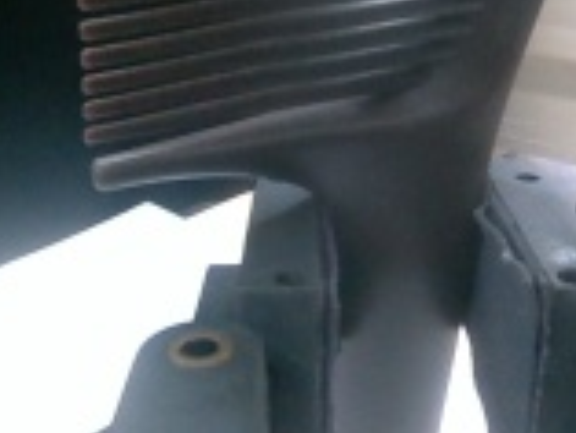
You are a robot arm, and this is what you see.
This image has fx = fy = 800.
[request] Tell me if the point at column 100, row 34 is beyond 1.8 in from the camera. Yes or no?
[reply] Yes
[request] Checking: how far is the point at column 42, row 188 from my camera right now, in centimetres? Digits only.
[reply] 127.4
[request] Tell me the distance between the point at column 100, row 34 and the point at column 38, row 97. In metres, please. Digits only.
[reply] 1.227
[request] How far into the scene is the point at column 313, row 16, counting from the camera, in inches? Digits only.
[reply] 3.1
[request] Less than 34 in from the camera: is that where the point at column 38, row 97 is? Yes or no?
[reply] No
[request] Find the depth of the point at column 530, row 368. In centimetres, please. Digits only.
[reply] 7.7
